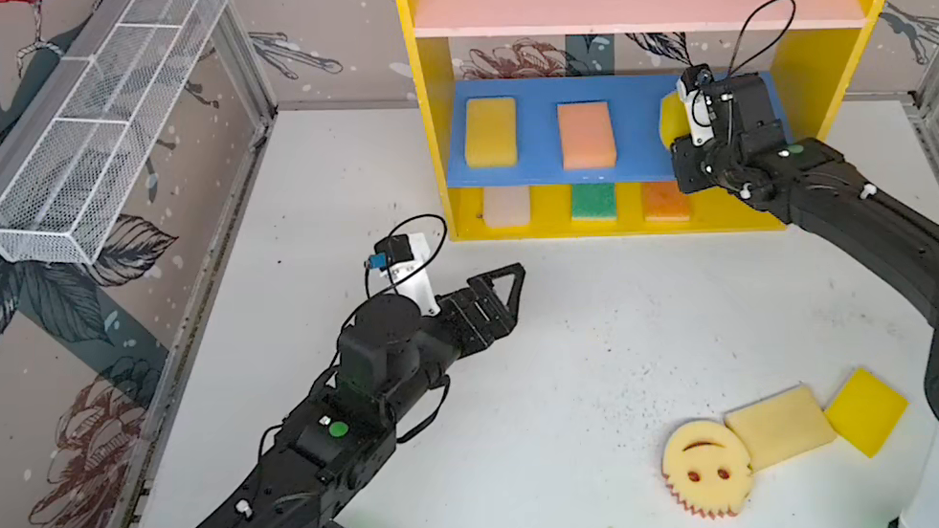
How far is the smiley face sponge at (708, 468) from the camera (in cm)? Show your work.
Actual size ≈ 10.2 cm
Opposite edges: (677, 499), (739, 437)
Size in the image = sqrt((739 - 677)^2 + (499 - 437)^2) = 88 px
Focal length ≈ 700 px
Depth = focal length * actual size / size in the image = 700 * 10.2 / 88 = 81.1 cm
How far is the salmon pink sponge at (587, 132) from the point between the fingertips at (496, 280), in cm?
27.1
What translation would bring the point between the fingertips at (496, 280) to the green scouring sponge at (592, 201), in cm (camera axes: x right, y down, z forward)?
12.1, -7.5, 27.4
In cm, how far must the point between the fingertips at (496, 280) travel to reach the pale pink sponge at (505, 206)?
26.4
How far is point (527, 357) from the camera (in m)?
0.927
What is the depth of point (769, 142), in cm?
72.2
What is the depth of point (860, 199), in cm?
60.2
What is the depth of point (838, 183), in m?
0.629
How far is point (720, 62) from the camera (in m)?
1.218
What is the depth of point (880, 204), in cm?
59.4
